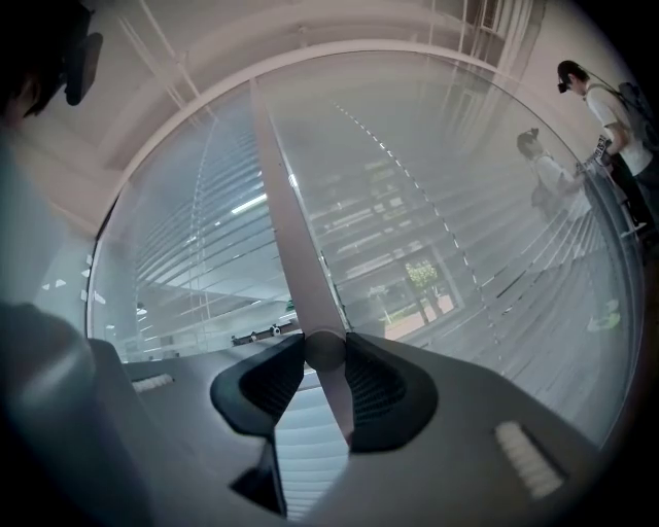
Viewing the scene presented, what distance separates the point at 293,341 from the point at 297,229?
8.5 cm

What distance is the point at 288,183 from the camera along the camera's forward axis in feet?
0.456

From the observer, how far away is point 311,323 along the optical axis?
107 millimetres

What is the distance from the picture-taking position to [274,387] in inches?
2.71

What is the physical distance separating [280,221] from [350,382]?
5.22 inches

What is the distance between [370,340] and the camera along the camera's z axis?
3.09 inches

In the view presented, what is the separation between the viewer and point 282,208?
0.132m

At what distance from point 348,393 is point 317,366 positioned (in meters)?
0.031

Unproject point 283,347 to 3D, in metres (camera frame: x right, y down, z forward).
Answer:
(-0.024, 0.049, 0.077)

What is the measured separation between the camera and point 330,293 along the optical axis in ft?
0.364

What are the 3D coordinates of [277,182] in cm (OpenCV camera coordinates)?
(-4.8, -7.4, 13.9)

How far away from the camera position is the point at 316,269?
117 millimetres

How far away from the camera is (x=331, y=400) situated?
92 mm

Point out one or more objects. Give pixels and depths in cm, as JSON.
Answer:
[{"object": "pale vertical post", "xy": [280, 176], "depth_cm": 14.1}, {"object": "small round knob", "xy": [324, 352], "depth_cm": 9.8}]
